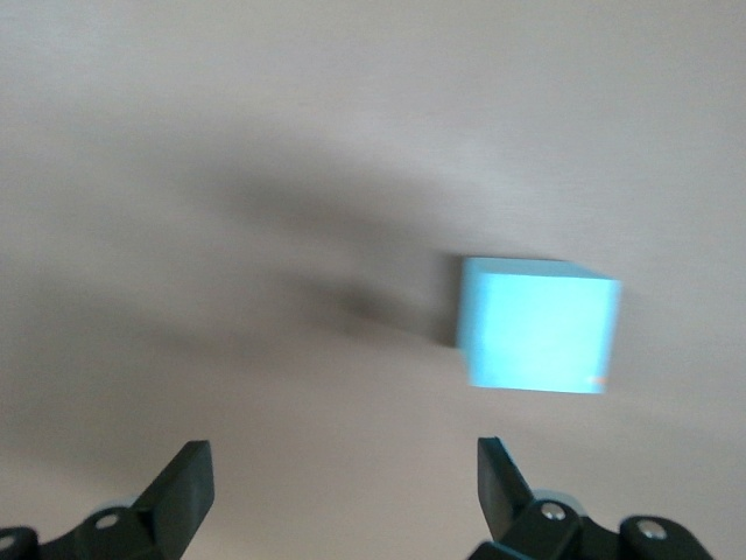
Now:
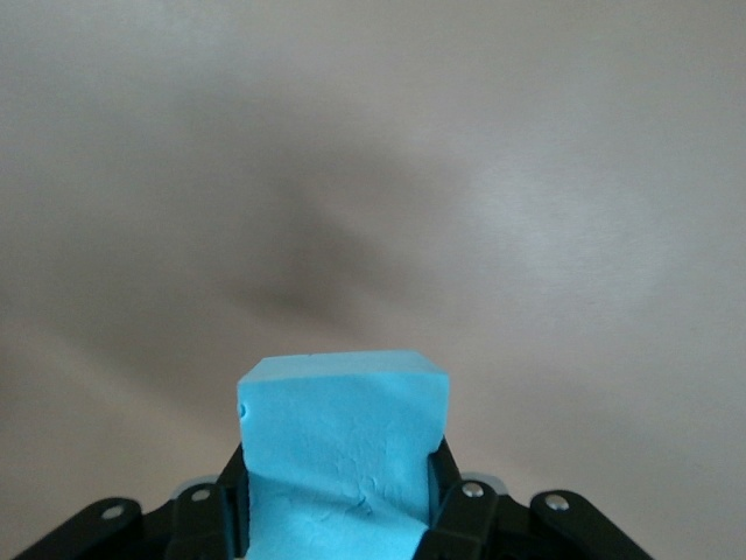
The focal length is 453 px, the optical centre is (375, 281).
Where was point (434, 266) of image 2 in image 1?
[101, 93]
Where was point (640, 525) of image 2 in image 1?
[431, 387]
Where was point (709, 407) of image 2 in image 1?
[471, 213]
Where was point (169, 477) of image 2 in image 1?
out of view
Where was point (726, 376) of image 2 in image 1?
[481, 167]
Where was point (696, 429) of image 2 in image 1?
[464, 246]
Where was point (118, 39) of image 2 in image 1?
out of view
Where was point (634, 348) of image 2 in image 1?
[363, 152]
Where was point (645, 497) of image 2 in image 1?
[427, 348]
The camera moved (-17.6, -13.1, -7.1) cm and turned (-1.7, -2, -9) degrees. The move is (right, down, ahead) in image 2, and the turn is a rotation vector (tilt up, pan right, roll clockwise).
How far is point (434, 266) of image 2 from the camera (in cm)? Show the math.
In image 1: (101, 93)
Lens distortion: small
With the camera's turn undone = (101, 93) rotated by (1.7, 2, 9) degrees = (152, 42)
Shift in x = 152 - 434 = -282 px
Pixels from centre = 152 - 375 = -223 px
Depth = (focal length * move right - pixels from centre * move ahead) / shift = (453 * (-17.6) - (-223) * (-7.1)) / (-282) = (-7972.8 - 1583.3) / (-282) = -9556.1 / (-282) = 33.9 cm
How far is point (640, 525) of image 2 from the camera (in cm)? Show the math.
In image 1: (431, 387)
Lens distortion: small
With the camera's turn undone = (431, 387) rotated by (1.7, 2, 9) degrees = (430, 382)
Shift in x = 430 - 640 = -210 px
Pixels from centre = 430 - 375 = 55 px
Depth = (focal length * move right - pixels from centre * move ahead) / shift = (453 * (-17.6) - 55 * (-7.1)) / (-210) = (-7972.8 - (-390.5)) / (-210) = -7582.3 / (-210) = 36.1 cm
